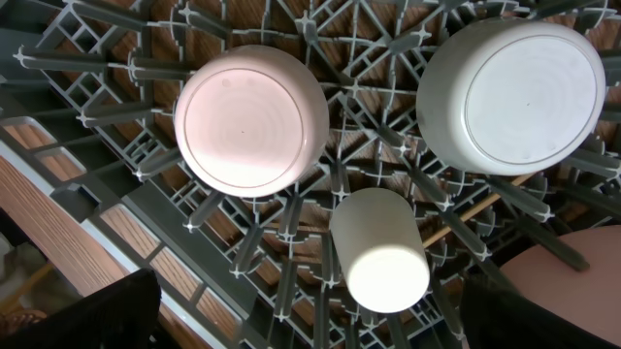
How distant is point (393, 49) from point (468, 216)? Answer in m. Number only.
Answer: 0.170
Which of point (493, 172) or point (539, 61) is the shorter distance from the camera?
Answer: point (539, 61)
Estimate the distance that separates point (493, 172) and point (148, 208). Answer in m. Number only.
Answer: 0.285
